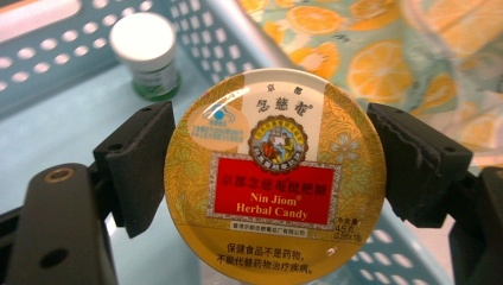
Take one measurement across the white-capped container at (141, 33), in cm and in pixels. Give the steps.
Physical size ~ 3.5 cm
Edges: (120, 59), (175, 54)
Size in the image = sqrt((175 - 120)**2 + (59 - 54)**2) = 55 px
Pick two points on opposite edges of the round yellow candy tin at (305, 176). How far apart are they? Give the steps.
Physical size ~ 6.3 cm
Edges: (165, 176), (384, 176)
Size in the image = 384 - 165 = 219 px
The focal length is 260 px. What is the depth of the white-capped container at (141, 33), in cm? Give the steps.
Distance from the camera = focal length * physical size / size in the image = 260 * 3.5 / 55 = 16.5 cm
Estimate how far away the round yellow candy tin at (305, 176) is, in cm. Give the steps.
Distance from the camera = focal length * physical size / size in the image = 260 * 6.3 / 219 = 7.5 cm
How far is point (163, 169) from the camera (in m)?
0.088
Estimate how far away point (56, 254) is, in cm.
4.7
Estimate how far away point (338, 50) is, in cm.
21.1
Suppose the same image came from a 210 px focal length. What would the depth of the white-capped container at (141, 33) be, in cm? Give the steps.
Distance from the camera = focal length * physical size / size in the image = 210 * 3.5 / 55 = 13.4 cm
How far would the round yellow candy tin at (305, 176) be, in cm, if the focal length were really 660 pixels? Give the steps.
Distance from the camera = focal length * physical size / size in the image = 660 * 6.3 / 219 = 19.0 cm
